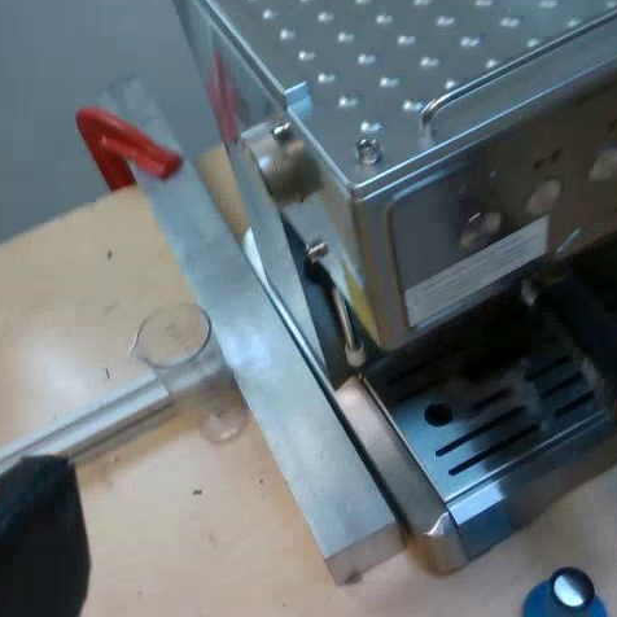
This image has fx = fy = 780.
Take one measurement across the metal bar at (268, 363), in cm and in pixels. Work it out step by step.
Real size ~ 5.0 cm
Endpoints: (237, 379), (299, 348)
Size in pixels = sqrt((299 - 237)**2 + (379 - 348)**2) = 69 px
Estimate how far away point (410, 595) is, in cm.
50.9
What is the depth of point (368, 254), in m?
0.296
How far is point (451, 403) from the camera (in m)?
0.520
